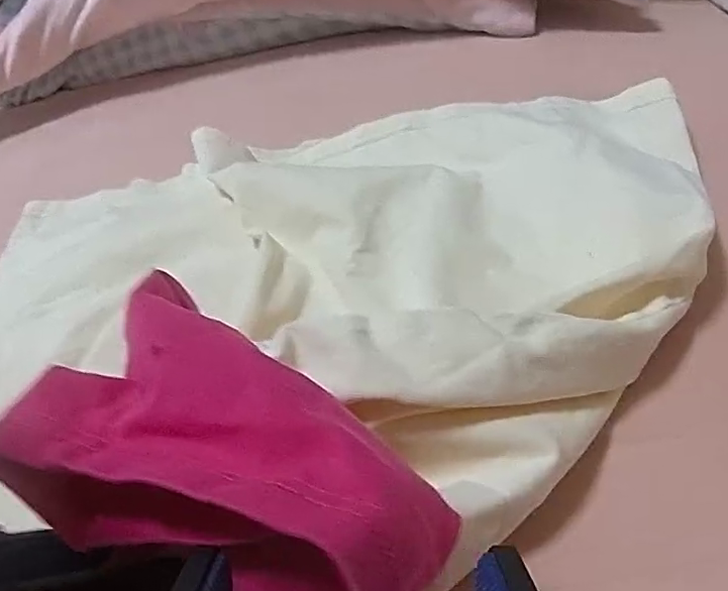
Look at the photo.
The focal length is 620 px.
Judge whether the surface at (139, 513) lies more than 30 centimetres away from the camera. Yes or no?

No

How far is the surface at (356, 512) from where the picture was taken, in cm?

12.1 centimetres

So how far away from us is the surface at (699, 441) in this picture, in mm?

211 millimetres

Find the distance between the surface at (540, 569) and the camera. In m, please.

0.191 metres

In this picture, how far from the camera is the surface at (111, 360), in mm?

319 millimetres

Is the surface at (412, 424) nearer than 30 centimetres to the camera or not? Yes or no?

Yes

